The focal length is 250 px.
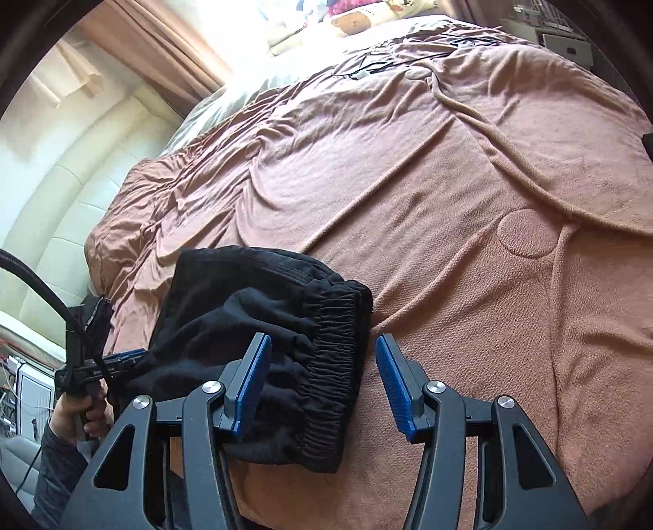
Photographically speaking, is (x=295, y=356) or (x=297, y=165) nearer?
(x=295, y=356)

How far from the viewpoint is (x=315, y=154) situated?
398 mm

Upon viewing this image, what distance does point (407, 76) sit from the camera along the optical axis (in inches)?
14.11

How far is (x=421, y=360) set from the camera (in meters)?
0.167

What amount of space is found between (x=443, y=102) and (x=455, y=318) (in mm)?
335

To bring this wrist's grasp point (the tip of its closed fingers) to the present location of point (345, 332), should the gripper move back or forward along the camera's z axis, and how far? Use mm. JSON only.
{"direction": "forward", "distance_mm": 48}

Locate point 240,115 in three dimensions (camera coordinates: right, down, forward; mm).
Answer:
(-296, -568, 741)

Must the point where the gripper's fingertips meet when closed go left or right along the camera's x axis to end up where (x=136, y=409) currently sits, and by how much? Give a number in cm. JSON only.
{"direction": "left", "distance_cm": 6.1}

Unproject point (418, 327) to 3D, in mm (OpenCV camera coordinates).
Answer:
(69, 36, 180)

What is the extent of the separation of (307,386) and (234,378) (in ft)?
0.283

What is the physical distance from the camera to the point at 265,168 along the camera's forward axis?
1.524 ft

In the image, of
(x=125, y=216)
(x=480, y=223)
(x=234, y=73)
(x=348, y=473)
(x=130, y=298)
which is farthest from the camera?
(x=234, y=73)

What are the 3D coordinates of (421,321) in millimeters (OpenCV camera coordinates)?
(71, 32, 180)

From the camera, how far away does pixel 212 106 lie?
0.949 meters

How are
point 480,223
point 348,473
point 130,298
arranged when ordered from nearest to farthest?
point 348,473, point 480,223, point 130,298

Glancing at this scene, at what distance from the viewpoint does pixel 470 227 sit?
0.197 meters

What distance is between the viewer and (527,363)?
0.126m

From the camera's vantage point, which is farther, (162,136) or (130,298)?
(162,136)

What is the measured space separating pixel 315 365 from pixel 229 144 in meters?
0.675

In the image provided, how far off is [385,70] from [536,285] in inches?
21.29

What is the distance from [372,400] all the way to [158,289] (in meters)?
0.414

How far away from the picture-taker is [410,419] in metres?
0.069

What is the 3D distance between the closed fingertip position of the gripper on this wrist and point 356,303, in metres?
0.060

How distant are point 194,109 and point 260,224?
1.310 meters

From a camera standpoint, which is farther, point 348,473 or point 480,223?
point 480,223

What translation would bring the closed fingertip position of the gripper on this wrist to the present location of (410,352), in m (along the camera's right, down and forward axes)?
(0.060, 0.016, 0.045)

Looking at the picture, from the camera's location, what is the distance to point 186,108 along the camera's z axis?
1134mm
